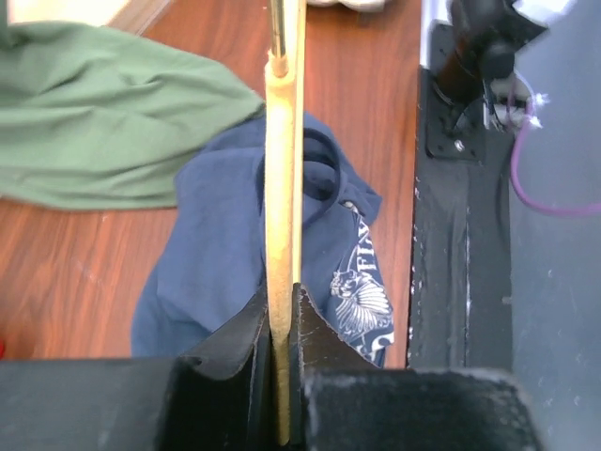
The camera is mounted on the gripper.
Give me the depth of pixel (502, 335). [mm] 385 mm.
If I'm looking through this camera, how far away is pixel (482, 193)? [mm] 430 mm.
Of pixel (421, 107) and pixel (493, 366), which lies nearer to the camera? Pixel (493, 366).
Estimate the real-world distance between pixel (482, 193) and pixel (502, 335). [mm] 162 mm.
Do you think pixel (406, 127) or pixel (123, 123) is closer to the camera? Pixel (123, 123).
Give me the depth of pixel (554, 233). [mm] 422 mm.
Any idea how far pixel (123, 123) is from pixel (493, 366)? [mm] 454 mm.
